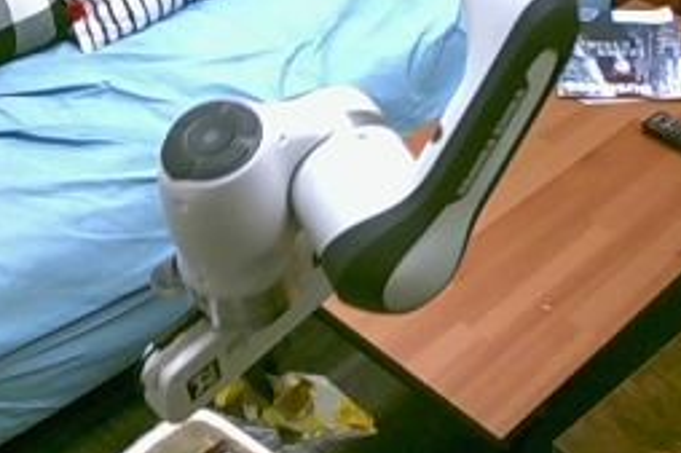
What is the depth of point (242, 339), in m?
0.856
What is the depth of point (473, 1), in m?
0.690
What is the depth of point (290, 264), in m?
0.810
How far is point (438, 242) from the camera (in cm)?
72.1
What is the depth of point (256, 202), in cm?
72.5
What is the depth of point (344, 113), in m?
0.786
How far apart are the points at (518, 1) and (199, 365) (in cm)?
38.1
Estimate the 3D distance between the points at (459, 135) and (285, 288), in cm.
21.4
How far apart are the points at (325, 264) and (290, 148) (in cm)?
8.4
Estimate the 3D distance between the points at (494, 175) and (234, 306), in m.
0.223
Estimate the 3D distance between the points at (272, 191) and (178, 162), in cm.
6.6
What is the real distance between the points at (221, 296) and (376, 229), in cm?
14.8
